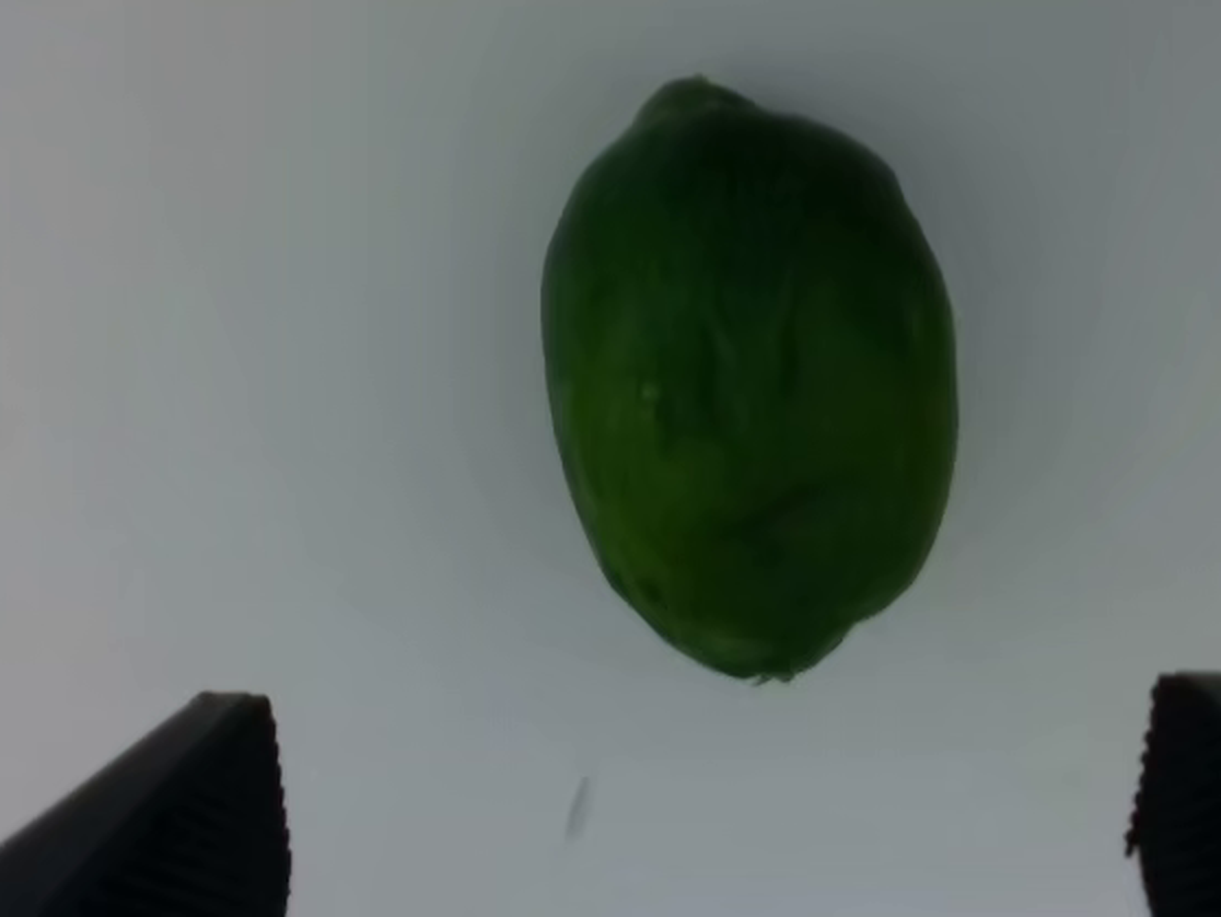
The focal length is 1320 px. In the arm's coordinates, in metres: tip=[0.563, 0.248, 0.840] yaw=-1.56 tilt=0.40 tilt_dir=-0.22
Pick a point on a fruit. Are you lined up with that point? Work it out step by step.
Fruit: pixel (749, 381)
Going straight down, the gripper lands at: (667, 628)
Error right in the picture ≈ 0.009 m
Error up in the picture ≈ 0.031 m
Picture right, in the arm's axes = (cos(yaw), sin(yaw)) = (cos(-1.56), sin(-1.56)) = (0.011, -1.000)
Picture up, in the arm's axes = (-sin(yaw), cos(yaw)) = (1.000, 0.011)
Move = error right · picture right + error up · picture up = 0.009 · (0.011, -1.000) + 0.031 · (1.000, 0.011) = (0.031, -0.009) m
New position = tip + move = (0.563, 0.248) + (0.031, -0.009) = (0.594, 0.239) m
Length of the move = √(0.031² + (-0.009)²) = 0.032 m
Lined up (within 0.02 m)? 0.032 ≥ 0.02, so no
